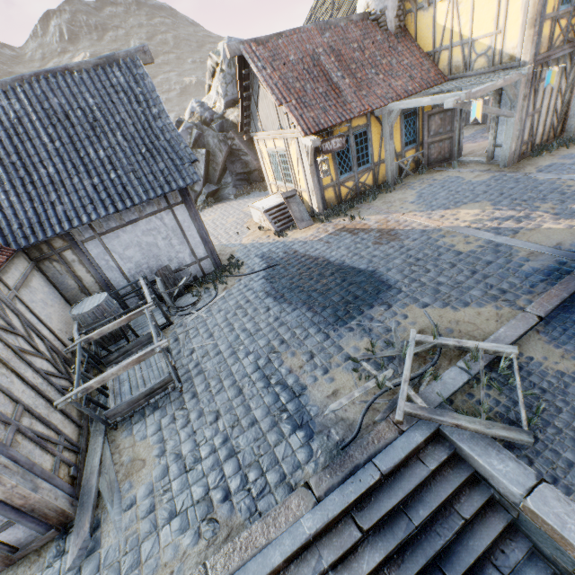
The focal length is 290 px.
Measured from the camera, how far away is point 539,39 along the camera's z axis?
8.44 m

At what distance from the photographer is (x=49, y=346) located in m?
5.75

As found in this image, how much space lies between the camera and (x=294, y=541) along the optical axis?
3.32 meters

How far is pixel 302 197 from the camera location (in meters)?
11.3

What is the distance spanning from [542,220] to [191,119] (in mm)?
17680

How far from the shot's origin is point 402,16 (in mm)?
10969

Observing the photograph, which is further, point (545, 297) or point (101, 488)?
point (545, 297)

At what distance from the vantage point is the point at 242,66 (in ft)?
32.6

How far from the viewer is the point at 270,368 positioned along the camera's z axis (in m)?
5.54

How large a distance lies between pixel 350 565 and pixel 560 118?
1511cm

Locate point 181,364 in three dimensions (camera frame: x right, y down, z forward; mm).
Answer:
(-2339, 1688, 6316)

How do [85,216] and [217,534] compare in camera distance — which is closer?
[217,534]

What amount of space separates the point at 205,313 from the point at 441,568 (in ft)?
21.2

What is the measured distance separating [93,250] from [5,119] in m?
3.32

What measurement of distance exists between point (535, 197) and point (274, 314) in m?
8.09

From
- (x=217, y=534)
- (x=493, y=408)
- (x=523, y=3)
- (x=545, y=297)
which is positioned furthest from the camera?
(x=523, y=3)

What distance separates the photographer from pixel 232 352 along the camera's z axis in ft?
20.3

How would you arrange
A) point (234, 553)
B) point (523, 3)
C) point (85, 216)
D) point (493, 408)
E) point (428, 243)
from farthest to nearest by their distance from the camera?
point (523, 3), point (428, 243), point (85, 216), point (493, 408), point (234, 553)

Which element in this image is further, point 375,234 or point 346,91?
point 346,91

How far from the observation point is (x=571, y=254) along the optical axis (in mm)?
5914

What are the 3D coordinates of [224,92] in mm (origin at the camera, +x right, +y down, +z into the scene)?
(-3506, -10817, 15914)

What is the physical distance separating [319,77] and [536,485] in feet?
37.7

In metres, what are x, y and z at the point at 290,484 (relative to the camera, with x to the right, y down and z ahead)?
(0.04, 2.62, 3.83)
